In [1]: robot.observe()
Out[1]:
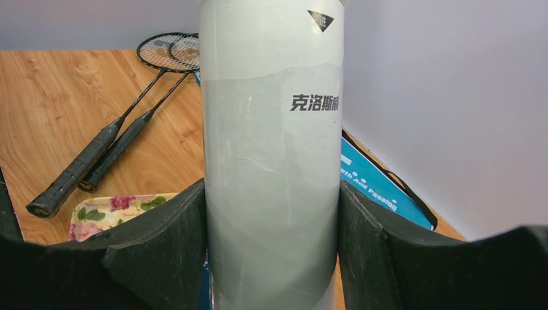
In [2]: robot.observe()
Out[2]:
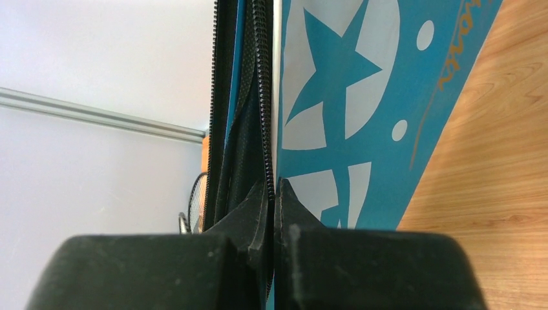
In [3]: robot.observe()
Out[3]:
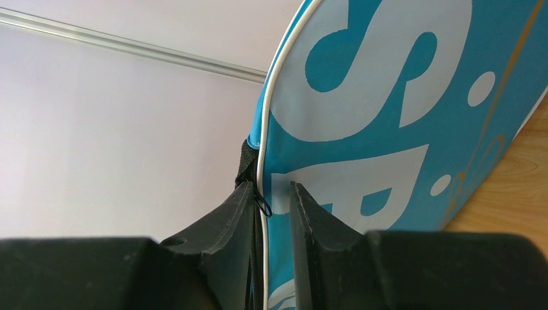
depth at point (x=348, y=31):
13 centimetres
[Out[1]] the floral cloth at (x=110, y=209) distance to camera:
39 centimetres
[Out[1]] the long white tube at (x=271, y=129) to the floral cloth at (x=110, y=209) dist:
39 centimetres
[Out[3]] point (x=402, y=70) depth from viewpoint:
14 centimetres
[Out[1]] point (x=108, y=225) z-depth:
38 centimetres
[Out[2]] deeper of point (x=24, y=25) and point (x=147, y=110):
point (x=147, y=110)
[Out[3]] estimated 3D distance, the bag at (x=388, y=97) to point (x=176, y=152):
71 centimetres
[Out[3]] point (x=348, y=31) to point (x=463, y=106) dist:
10 centimetres
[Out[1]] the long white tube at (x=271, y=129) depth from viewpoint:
9 centimetres
